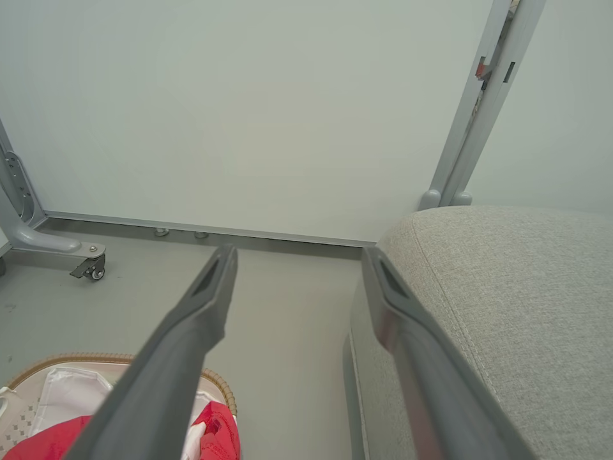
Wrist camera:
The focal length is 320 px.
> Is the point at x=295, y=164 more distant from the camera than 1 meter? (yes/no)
no
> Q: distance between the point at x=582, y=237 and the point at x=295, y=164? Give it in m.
It's about 0.478 meters.
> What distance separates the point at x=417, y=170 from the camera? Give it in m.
Depth: 0.674 meters.
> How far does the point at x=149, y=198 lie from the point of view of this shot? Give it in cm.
I'd estimate 72.2 centimeters.
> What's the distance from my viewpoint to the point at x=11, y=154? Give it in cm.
Somewhere near 64.1 centimeters.
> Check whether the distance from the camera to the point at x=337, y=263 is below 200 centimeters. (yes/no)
yes
